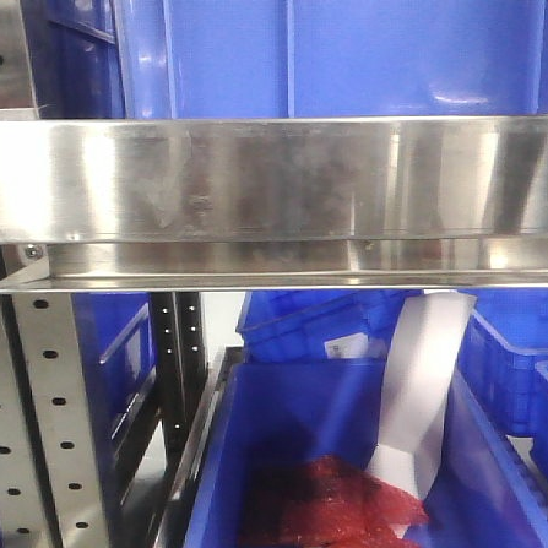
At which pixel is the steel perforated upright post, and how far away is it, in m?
(59, 384), 0.551 m
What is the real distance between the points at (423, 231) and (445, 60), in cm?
9.7
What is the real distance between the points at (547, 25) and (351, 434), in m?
0.75
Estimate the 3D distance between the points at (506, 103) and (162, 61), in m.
0.20
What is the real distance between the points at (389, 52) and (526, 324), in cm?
122.3
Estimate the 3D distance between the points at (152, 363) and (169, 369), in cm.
4.0
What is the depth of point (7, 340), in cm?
52.3
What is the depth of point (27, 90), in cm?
45.3
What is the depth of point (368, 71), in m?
0.34
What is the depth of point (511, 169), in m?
0.34
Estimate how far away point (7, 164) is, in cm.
34.4
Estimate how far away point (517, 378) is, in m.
1.05
